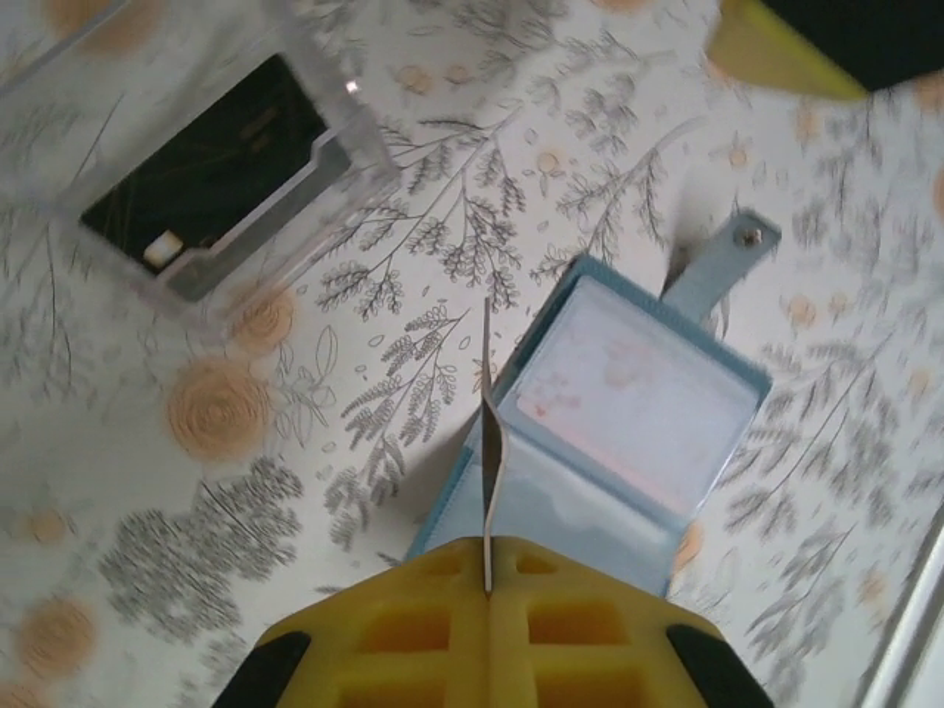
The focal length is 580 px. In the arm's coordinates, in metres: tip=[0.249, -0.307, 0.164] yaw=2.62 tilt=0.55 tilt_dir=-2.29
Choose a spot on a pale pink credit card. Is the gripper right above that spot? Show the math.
Pale pink credit card: at (627, 376)
Spot straight below the gripper: (447, 472)
Error right in the picture ≈ 0.076 m
Error up in the picture ≈ 0.037 m
Picture right, in the arm's axes = (cos(yaw), sin(yaw)) = (cos(2.62), sin(2.62)) = (-0.867, 0.498)
Picture up, in the arm's axes = (-sin(yaw), cos(yaw)) = (-0.498, -0.867)
Move = error right × picture right + error up × picture up = 0.076 × (-0.867, 0.498) + 0.037 × (-0.498, -0.867) = (-0.084, 0.006) m
Goal = tip + move = (0.249, -0.307) + (-0.084, 0.006) = (0.165, -0.301) m
Length of the move = √((-0.084)² + 0.006²) = 0.084 m
Lined up (within 0.02 m)? 0.084 ≥ 0.02, so no
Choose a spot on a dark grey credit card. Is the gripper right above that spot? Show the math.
Dark grey credit card: at (207, 185)
Spot straight below the gripper: (447, 472)
Error right in the picture ≈ -0.082 m
Error up in the picture ≈ 0.103 m
Picture right, in the arm's axes = (cos(yaw), sin(yaw)) = (cos(2.62), sin(2.62)) = (-0.867, 0.498)
Picture up, in the arm's axes = (-sin(yaw), cos(yaw)) = (-0.498, -0.867)
Move = error right × picture right + error up × picture up = -0.082 × (-0.867, 0.498) + 0.103 × (-0.498, -0.867) = (0.020, -0.130) m
Goal = tip + move = (0.249, -0.307) + (0.020, -0.130) = (0.269, -0.437) m
Length of the move = √(0.020² + (-0.130)²) = 0.132 m
Lined up (within 0.02 m)? 0.132 ≥ 0.02, so no
